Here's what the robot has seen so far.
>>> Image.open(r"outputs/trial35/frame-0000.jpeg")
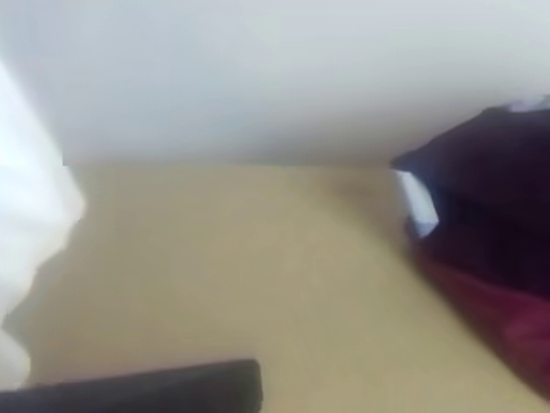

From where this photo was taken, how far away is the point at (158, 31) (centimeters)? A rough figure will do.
approx. 62 cm
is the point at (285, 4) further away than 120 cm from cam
no
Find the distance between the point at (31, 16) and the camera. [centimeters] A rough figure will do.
approx. 63 cm
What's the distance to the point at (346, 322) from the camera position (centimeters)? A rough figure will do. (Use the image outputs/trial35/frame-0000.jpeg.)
approx. 35 cm
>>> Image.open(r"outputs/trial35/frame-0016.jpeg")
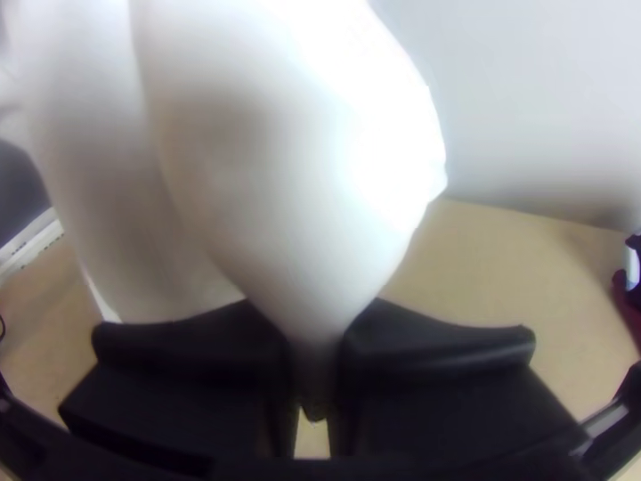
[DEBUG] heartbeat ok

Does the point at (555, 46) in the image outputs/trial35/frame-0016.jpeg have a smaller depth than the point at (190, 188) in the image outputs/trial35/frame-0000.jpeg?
yes
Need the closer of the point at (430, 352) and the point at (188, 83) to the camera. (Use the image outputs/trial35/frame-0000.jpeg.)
the point at (430, 352)
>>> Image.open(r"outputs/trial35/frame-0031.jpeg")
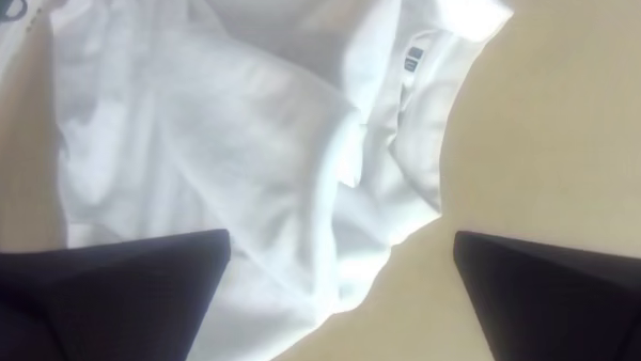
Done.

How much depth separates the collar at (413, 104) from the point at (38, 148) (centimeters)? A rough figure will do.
approx. 14 cm
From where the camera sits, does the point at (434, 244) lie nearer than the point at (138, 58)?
yes
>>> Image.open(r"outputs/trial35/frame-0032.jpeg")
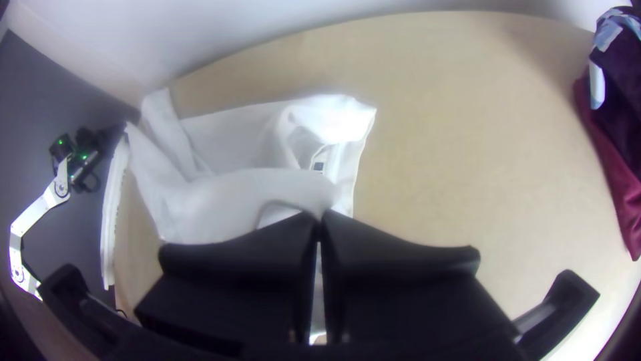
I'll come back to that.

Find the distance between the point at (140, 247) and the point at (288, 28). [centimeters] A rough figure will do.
approx. 58 cm
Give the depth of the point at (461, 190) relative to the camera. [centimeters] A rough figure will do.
approx. 16 cm
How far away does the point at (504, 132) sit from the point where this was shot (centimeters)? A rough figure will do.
approx. 15 cm
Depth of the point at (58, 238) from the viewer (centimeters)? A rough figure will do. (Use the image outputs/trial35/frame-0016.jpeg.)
approx. 54 cm
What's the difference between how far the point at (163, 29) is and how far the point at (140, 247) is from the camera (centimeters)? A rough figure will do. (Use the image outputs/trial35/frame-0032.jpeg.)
approx. 7 cm
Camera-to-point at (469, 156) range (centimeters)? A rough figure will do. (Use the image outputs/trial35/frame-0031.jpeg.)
approx. 20 cm
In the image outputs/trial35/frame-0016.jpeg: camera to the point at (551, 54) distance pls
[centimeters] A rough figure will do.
approx. 29 cm
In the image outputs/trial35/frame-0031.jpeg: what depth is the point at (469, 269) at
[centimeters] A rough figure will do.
approx. 10 cm
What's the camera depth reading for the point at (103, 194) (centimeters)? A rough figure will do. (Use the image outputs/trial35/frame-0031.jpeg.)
approx. 28 cm
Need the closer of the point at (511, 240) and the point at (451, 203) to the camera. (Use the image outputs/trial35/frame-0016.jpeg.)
the point at (511, 240)
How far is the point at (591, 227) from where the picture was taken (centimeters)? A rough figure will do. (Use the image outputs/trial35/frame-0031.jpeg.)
approx. 17 cm
